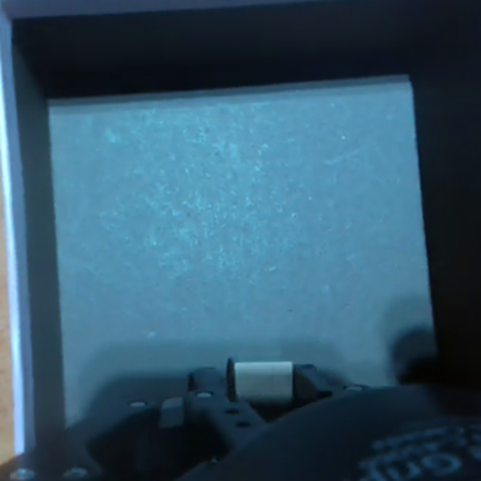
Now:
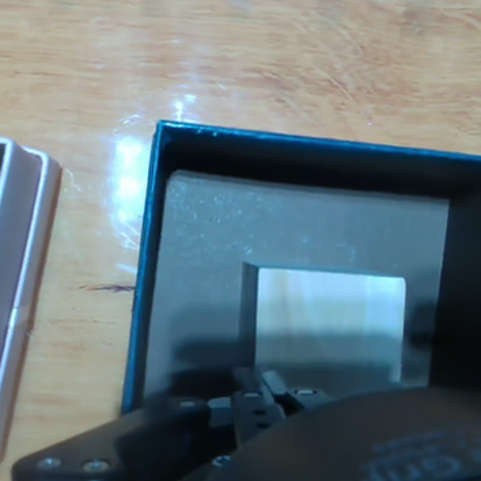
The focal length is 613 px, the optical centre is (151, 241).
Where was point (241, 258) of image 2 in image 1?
out of view
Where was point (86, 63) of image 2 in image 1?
out of view
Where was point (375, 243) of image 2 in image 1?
out of view
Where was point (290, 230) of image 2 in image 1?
out of view
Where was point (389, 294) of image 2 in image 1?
out of view
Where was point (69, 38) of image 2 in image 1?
out of view
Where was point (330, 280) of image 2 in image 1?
out of view
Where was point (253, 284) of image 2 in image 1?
out of view
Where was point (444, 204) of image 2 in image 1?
out of view
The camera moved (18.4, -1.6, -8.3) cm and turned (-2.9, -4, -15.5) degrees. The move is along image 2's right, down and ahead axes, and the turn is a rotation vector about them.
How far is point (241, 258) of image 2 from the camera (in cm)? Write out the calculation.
In image 1: out of view, so can't triangulate
Depth by eye ≈ 30.7 cm
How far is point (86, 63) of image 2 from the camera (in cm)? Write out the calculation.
In image 1: out of view, so can't triangulate
Depth by eye ≈ 32.1 cm
